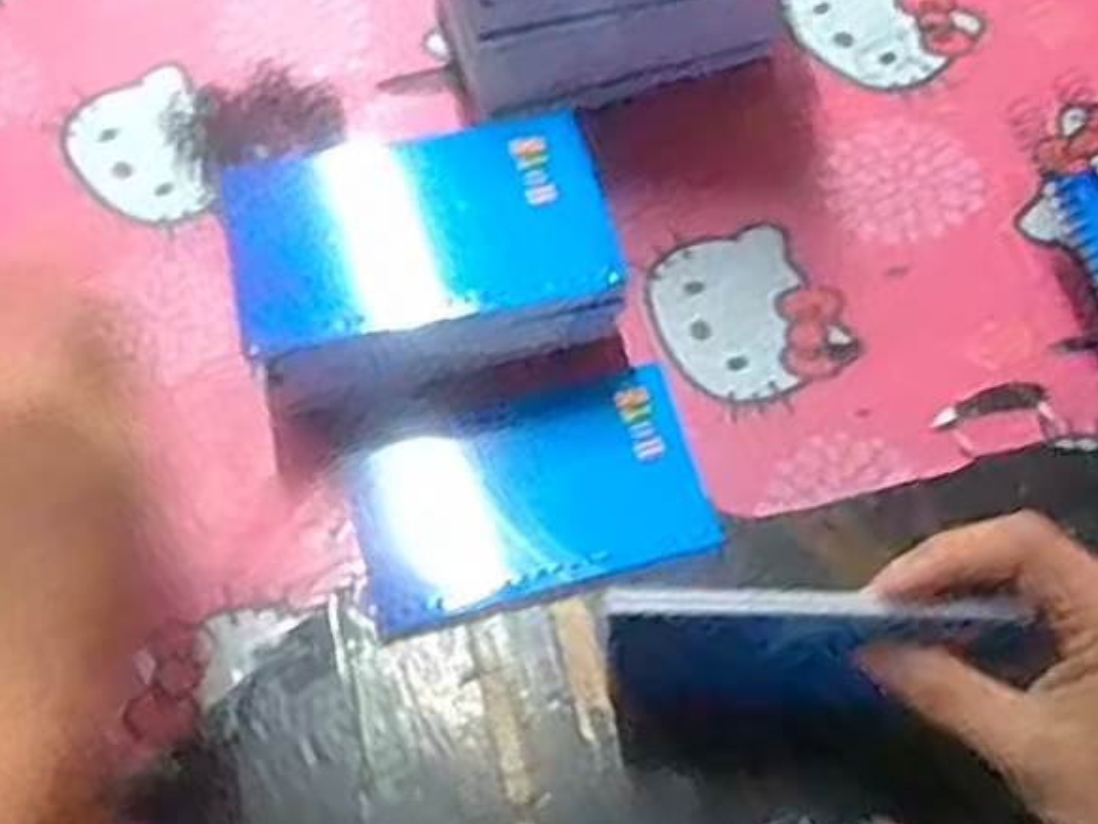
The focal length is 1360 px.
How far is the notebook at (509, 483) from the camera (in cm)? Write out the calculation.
Endpoints: (357, 549), (692, 454)
Physical size: about 13.0 cm
Apparent size = sqrt((692 - 357)^2 + (549 - 454)^2) = 348 px
Depth = focal length * physical size / apparent size = 1360 * 13.0 / 348 = 50.8 cm
